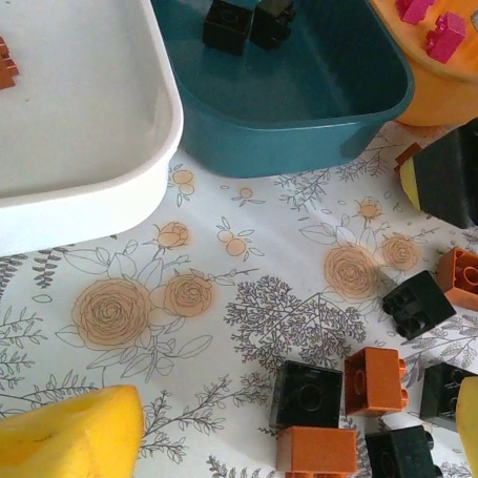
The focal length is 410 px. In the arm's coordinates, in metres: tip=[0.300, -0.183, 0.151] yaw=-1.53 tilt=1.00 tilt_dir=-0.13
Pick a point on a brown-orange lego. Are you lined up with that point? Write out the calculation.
Brown-orange lego: pixel (312, 454)
Where the gripper would land if it went straight down: (229, 451)
Gap right in the picture ≈ 0.034 m
Gap up in the picture ≈ -0.003 m
Picture right, in the arm's axes = (cos(yaw), sin(yaw)) = (cos(-1.53), sin(-1.53)) = (0.041, -0.999)
Picture up, in the arm's axes = (-sin(yaw), cos(yaw)) = (0.999, 0.041)
Move = gap right × picture right + gap up × picture up = 0.034 × (0.041, -0.999) + (-0.003) × (0.999, 0.041) = (-0.002, -0.034) m
Target = tip + move = (0.300, -0.183) + (-0.002, -0.034) = (0.298, -0.217) m
Distance to move = √((-0.002)² + (-0.034)²) = 0.034 m
Lined up (within 0.02 m)? 0.034 ≥ 0.02, so no
